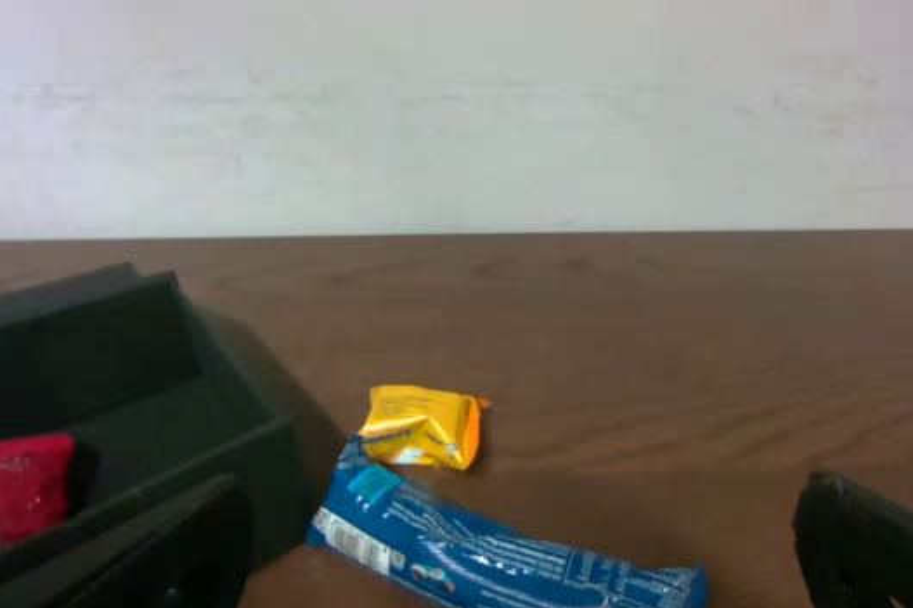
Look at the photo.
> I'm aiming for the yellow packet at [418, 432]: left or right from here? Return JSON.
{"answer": "left"}
